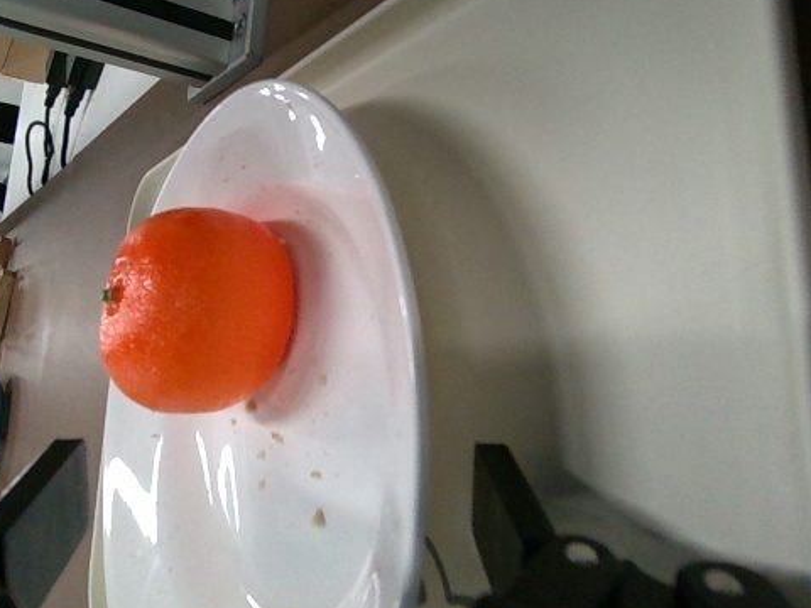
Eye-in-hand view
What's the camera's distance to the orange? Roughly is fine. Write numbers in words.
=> twenty-one centimetres
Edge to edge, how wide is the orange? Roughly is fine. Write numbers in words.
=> six centimetres
